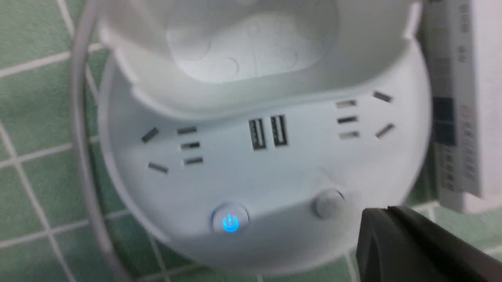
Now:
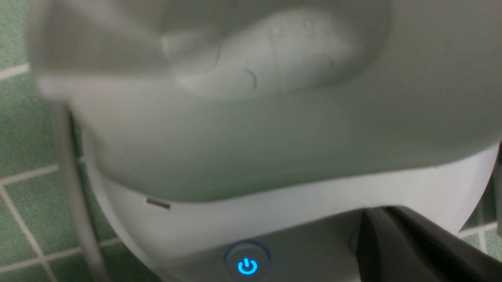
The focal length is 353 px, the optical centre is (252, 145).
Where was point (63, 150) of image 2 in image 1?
[76, 130]
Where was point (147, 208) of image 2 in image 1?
[148, 170]
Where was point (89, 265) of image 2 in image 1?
[91, 236]
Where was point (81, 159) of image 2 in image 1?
[92, 139]
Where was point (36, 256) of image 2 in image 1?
[43, 229]
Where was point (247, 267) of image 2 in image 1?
[230, 223]
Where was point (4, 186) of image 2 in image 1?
[21, 163]
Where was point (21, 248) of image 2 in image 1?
[30, 221]
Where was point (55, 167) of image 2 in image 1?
[69, 145]
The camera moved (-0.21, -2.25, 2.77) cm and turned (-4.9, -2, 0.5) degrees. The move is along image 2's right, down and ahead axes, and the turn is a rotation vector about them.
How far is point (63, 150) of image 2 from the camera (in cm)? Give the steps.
Match in image 1: (76, 130)
Lens distortion: small
With the camera's turn undone = (76, 130) rotated by (4.9, 2, -0.5) degrees = (90, 102)
Disparity in y = 102 − 150 = -48 px
Pixels from centre = 102 − 145 = -43 px
Depth = (focal length × move down − pixels from centre × move ahead) ÷ disparity = (353 × (-2.25) − (-43) × 2.77) ÷ (-48) = (-794.25 − (-119.11)) ÷ (-48) = -675.14 ÷ (-48) = 14.1 cm
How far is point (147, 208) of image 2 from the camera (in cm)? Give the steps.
Match in image 1: (148, 170)
Lens distortion: small
With the camera's turn undone = (148, 170) rotated by (4.9, 2, -0.5) degrees = (162, 141)
Disparity in y = 141 − 208 = -67 px
Pixels from centre = 141 − 145 = -4 px
Depth = (focal length × move down − pixels from centre × move ahead) ÷ disparity = (353 × (-2.25) − (-4) × 2.77) ÷ (-67) = (-794.25 − (-11.08)) ÷ (-67) = -783.17 ÷ (-67) = 11.7 cm
